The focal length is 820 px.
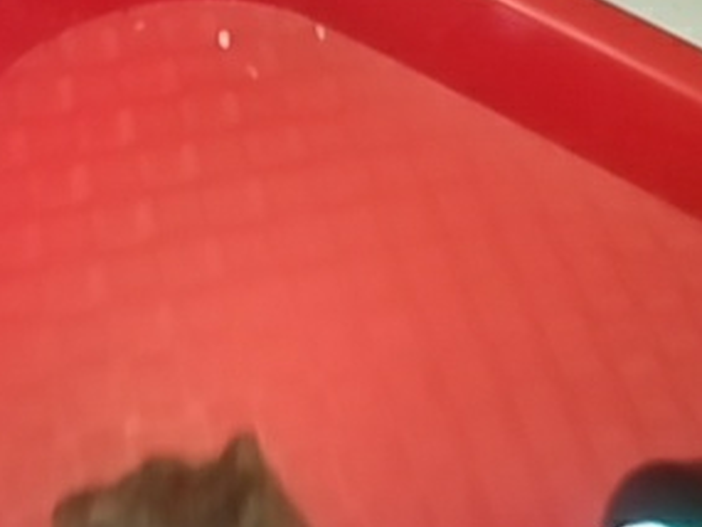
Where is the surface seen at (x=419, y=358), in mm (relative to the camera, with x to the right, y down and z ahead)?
(10, 14, 117)

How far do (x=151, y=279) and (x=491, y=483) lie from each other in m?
0.055

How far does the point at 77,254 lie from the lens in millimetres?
115

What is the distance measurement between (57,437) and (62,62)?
0.196ft

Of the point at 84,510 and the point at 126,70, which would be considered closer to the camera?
the point at 84,510

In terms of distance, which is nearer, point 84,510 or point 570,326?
point 84,510

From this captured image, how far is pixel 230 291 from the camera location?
117 mm

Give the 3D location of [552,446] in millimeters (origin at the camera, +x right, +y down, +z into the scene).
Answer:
(28, 26, 116)

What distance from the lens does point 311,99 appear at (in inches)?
5.18

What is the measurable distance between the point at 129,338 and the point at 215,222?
0.022 metres

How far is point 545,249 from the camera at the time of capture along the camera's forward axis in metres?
0.128

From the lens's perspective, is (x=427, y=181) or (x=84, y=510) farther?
(x=427, y=181)

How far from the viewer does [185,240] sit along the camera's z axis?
0.119 m

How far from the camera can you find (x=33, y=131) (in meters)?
0.121

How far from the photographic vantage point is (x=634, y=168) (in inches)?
5.25

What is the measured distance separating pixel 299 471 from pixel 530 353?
1.50 inches

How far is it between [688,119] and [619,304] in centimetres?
3.0

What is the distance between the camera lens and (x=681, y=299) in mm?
128

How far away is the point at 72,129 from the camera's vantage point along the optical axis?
0.123m

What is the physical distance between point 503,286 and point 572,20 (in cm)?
4.2

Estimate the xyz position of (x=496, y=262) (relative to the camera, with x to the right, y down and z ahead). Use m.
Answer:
(0.022, 0.000, 0.126)
